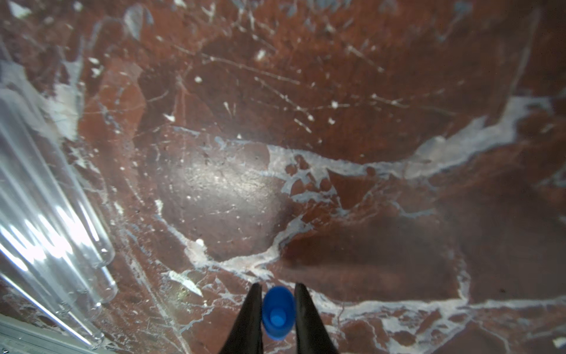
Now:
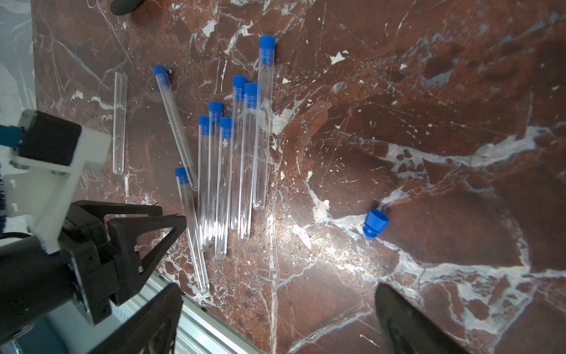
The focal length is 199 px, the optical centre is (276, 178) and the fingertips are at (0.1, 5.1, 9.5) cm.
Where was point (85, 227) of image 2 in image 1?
out of view
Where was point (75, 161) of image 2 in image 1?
out of view
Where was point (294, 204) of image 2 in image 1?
[157, 247]
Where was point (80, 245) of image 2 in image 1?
out of view
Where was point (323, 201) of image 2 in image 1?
[196, 241]
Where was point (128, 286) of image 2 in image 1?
out of view
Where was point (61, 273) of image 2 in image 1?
out of view
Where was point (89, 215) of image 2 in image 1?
out of view
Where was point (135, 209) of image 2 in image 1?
out of view
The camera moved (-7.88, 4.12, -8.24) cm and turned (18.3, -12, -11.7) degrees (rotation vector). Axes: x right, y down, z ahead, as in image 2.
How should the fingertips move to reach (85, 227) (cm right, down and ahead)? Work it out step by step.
Same point in image 1: out of view, so can't triangulate
Depth by eye ≈ 16.2 cm
Right of the camera ≈ -15.6 cm
Down from the camera ≈ 3.8 cm
From the fingertips = (right, down, depth) - fingertips = (-15.6, 3.8, 16.2) - (0.1, 5.1, 9.5) = (-15.7, -1.3, 6.7) cm
Would the fingertips close on that exact spot? no
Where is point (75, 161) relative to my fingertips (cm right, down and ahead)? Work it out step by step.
Same point in image 1: out of view, so can't triangulate
Depth by eye ≈ 14.8 cm
Right of the camera = (x - centre x) · depth / focal length = (75 - 276) · 14.8 / 199 = -14.9 cm
Down from the camera = (y - centre y) · depth / focal length = (161 - 178) · 14.8 / 199 = -1.3 cm
From the fingertips = (right, down, depth) - fingertips = (-14.9, -1.3, 14.8) - (0.1, 5.1, 9.5) = (-15.0, -6.4, 5.3) cm
Would the fingertips close on that exact spot? no
